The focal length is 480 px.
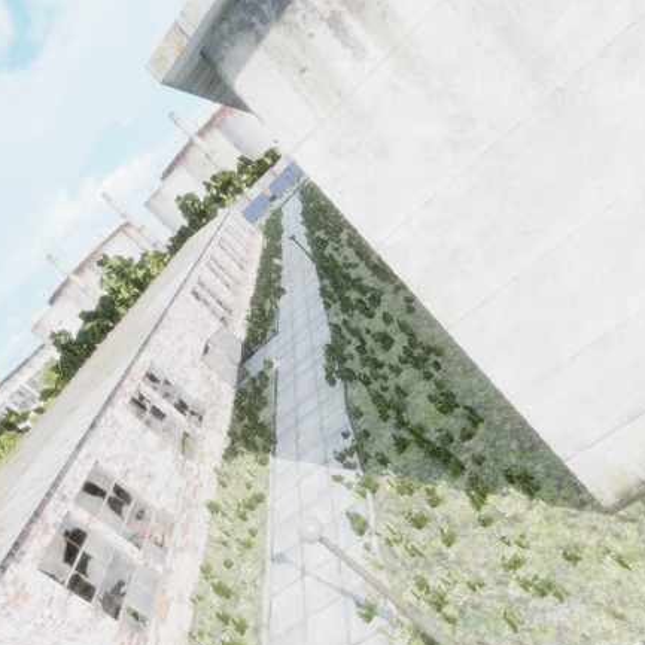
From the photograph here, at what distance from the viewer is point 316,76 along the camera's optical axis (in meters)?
4.77

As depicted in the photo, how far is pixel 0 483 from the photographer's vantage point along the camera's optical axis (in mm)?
14367

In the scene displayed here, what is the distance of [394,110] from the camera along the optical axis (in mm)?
4952

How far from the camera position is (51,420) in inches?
690

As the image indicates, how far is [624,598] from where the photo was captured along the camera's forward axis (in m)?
6.39

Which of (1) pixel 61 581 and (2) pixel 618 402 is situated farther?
(1) pixel 61 581

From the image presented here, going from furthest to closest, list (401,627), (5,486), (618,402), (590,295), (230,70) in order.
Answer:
(5,486) > (401,627) > (618,402) > (590,295) > (230,70)

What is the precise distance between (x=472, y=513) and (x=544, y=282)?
487 cm

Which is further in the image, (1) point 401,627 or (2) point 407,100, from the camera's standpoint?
(1) point 401,627

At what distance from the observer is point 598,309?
5.97 m

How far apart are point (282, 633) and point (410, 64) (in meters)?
10.2

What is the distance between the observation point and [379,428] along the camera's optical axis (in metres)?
12.5

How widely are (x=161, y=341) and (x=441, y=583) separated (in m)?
15.6

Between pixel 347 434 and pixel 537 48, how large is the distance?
1015cm

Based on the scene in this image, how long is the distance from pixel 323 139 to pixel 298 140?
0.26 meters

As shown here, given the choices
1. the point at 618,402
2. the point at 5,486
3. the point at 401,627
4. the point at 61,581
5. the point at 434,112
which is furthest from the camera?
the point at 61,581

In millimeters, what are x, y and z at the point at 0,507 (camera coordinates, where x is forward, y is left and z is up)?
(12071, 8856, -5087)

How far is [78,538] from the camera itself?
75.5ft

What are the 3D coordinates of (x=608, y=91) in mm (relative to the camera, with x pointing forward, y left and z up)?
(5073, -2758, 2253)

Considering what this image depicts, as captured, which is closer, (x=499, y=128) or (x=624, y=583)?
(x=499, y=128)

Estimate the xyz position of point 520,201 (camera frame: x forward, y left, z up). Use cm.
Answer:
(541, -208, 128)

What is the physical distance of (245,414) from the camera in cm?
1932

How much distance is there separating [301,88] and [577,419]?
5293 mm
